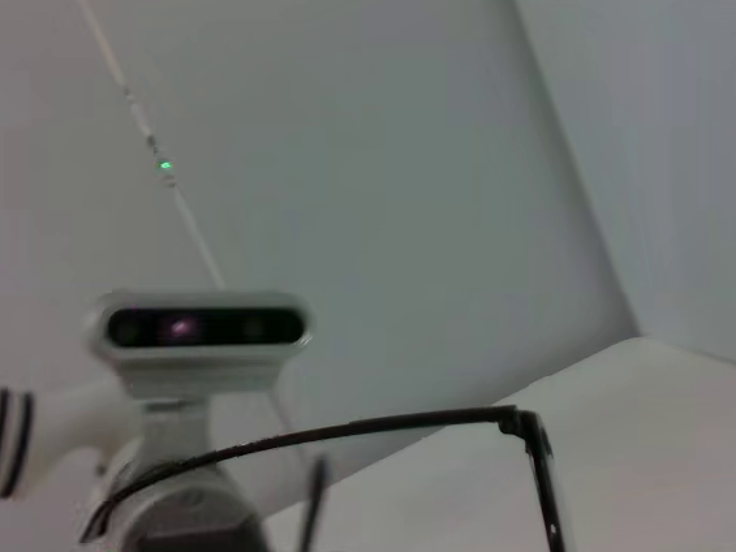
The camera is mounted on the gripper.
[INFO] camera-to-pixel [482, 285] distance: 30.8 inches
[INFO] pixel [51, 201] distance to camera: 25.2 inches
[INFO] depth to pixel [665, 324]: 29.9 inches
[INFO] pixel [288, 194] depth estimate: 27.5 inches
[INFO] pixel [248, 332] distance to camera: 12.1 inches
